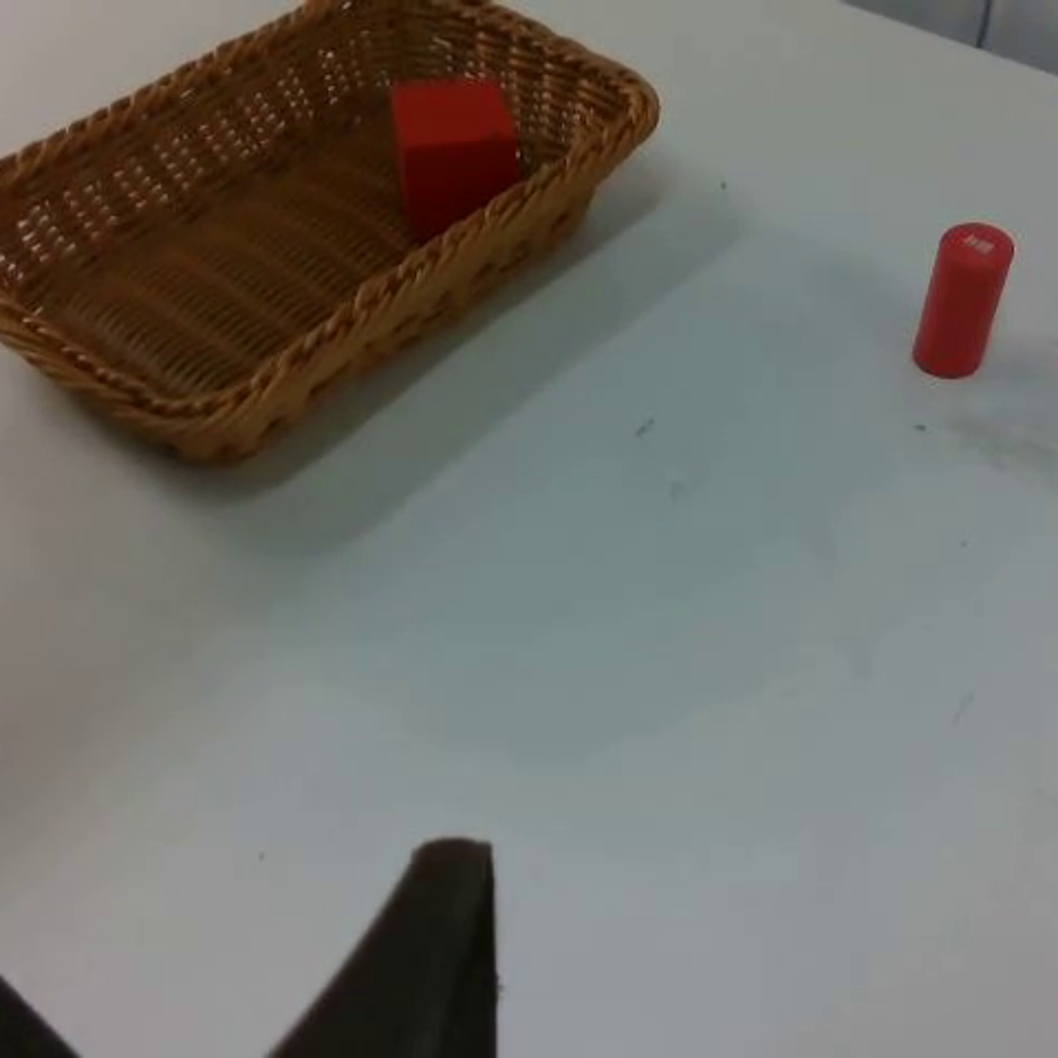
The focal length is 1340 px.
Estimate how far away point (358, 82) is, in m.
0.678
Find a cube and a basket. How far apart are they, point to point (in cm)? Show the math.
Cube: at (455, 133), depth ≈ 57.8 cm
Basket: at (201, 254), depth ≈ 61.4 cm
Offset in the image plane ≈ 12.6 cm
Depth offset = 61.4 - 57.8 = 3.6 cm
Straight-line distance = √(offset in the image plane² + depth offset²) = √(12.6² + 3.6²) = 13.1 cm
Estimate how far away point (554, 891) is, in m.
0.419
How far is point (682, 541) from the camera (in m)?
0.513
